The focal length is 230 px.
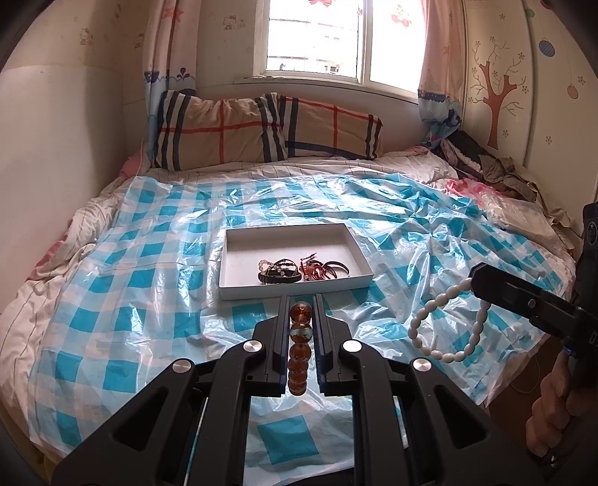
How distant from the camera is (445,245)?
1.815 ft

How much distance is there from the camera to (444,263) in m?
0.491

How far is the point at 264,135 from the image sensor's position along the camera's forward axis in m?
0.993

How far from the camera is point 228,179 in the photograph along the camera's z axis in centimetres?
90.1

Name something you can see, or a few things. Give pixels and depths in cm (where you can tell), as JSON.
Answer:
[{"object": "dark bracelet", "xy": [279, 276]}, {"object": "white tray", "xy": [239, 288], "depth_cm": 39.0}, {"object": "slick checked plastic sheet", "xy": [150, 284], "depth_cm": 38.8}]

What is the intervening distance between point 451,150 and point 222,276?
1.528 meters

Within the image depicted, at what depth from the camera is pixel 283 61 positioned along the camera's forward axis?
111.3 cm

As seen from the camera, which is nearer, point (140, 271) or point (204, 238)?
point (140, 271)

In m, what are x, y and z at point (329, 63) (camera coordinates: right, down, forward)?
(0.210, -1.179, 1.161)

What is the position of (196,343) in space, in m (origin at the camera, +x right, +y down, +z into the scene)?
(-0.159, 0.158, 0.316)

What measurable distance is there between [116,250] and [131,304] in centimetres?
24.5

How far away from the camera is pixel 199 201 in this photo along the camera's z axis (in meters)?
0.752

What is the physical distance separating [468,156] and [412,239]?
1.100m

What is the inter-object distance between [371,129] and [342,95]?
0.265 meters

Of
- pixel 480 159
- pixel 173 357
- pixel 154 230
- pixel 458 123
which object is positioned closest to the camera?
pixel 173 357

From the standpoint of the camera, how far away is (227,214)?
677mm

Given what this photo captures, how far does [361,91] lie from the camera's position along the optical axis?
3.675 feet

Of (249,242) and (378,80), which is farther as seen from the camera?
(378,80)
